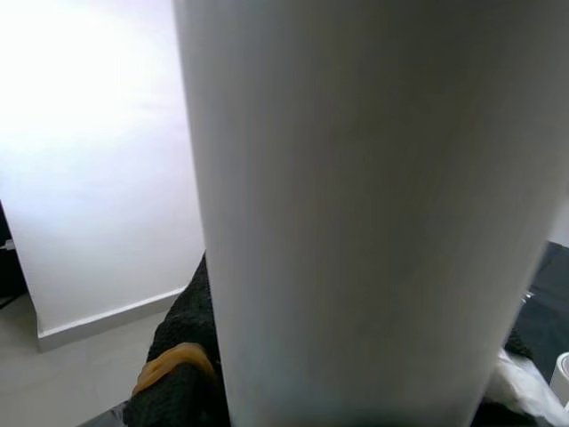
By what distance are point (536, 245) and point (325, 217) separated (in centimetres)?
3.4

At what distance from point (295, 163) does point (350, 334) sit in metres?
0.024

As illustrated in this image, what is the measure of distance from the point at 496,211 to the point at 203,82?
4.1 cm

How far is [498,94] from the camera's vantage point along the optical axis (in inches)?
1.63

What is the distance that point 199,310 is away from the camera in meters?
0.076

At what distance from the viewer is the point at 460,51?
1.58 inches

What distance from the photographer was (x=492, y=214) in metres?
0.045

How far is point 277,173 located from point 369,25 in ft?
0.067

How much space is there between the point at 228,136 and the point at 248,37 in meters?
0.013

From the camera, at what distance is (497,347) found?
56mm

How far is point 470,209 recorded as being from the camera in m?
0.044

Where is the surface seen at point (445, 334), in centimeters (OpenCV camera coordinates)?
(2.2, 1.7, 4.9)

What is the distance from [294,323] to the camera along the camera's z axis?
5.0 cm

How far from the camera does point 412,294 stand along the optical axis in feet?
0.153

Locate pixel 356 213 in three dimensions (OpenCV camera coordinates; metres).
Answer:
(0.009, 0.001, 0.046)

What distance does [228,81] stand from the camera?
0.150ft

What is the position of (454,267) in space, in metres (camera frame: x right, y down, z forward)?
(0.021, 0.008, 0.046)
